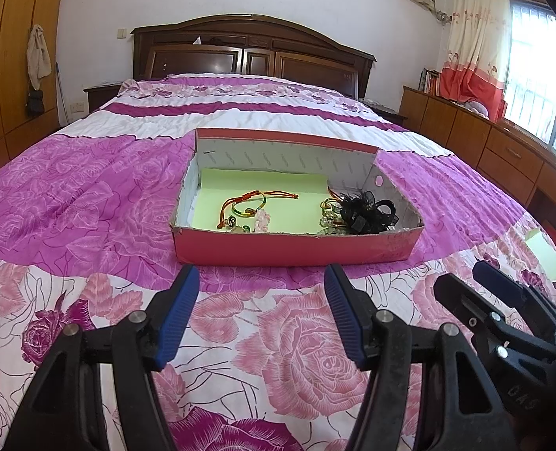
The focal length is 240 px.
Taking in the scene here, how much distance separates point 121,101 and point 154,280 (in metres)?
0.999

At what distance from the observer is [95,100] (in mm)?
1225

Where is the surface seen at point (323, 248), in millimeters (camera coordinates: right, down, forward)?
(43, 21, 223)

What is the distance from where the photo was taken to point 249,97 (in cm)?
100.1

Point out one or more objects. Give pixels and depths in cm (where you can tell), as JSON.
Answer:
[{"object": "black feathered hair clip", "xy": [366, 214], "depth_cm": 26.7}, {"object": "dark wooden headboard", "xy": [251, 54], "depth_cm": 150.1}, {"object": "red-and-green cord bracelet", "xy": [253, 205]}, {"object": "green paper", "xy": [545, 255]}, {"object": "red cardboard box", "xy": [294, 248], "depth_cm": 21.9}]

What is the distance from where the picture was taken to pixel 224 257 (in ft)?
0.716

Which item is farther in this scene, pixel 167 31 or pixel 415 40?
pixel 415 40

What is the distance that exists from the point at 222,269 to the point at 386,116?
81.90 inches

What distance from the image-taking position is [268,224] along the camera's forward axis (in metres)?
0.286

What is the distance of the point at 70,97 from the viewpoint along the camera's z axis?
134.4 centimetres

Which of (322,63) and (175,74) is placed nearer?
(175,74)

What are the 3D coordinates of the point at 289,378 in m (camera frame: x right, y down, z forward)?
(0.010, 0.113, 0.152)

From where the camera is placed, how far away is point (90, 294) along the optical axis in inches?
6.00

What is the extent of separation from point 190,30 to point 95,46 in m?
0.878

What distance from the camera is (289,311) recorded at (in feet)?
0.659

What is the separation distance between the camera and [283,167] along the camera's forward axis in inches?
13.75

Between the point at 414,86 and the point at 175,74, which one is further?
the point at 414,86

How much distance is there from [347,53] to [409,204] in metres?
2.016
